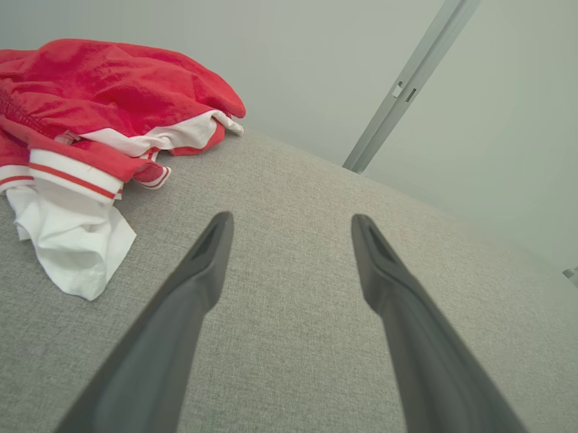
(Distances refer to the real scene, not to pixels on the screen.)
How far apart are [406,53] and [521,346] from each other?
62.3cm

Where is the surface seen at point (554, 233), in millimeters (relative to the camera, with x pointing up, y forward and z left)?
(-60, 1006, -917)

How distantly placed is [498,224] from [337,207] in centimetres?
88.4

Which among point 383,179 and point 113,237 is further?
point 383,179

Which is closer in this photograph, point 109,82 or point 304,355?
point 304,355

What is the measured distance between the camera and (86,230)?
182mm

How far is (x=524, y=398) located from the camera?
0.902ft

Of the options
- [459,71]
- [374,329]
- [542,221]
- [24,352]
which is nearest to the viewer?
[24,352]

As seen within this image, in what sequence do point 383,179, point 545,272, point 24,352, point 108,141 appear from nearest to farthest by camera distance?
point 24,352, point 108,141, point 545,272, point 383,179

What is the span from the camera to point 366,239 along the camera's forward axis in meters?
0.093

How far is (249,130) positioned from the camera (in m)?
0.455

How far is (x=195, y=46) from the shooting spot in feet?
2.140

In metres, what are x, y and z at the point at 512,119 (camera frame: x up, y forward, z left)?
(0.258, 0.772, -0.595)

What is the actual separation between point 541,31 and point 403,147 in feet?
1.285

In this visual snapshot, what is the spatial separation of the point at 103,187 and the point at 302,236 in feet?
0.594

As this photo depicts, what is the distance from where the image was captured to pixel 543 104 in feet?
2.444

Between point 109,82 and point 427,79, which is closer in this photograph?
point 109,82

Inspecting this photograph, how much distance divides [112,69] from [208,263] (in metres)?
0.276

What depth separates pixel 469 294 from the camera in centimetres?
35.4

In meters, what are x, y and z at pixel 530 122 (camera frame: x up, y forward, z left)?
(0.252, 0.775, -0.650)

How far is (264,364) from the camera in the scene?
198mm

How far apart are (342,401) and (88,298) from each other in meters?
0.179

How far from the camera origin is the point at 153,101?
27.0 cm
